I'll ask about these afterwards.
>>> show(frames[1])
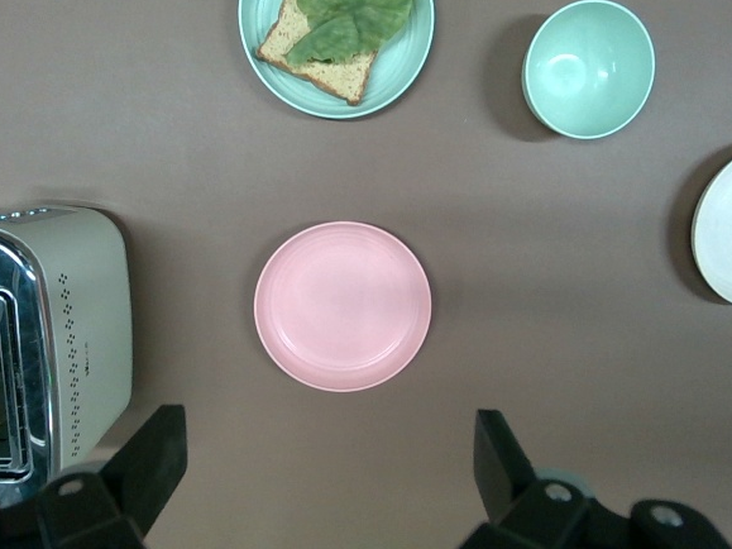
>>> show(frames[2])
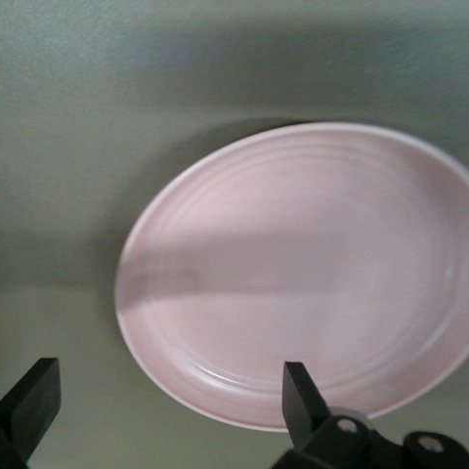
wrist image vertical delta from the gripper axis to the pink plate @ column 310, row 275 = up: 3.7 cm
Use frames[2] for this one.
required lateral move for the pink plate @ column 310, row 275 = right
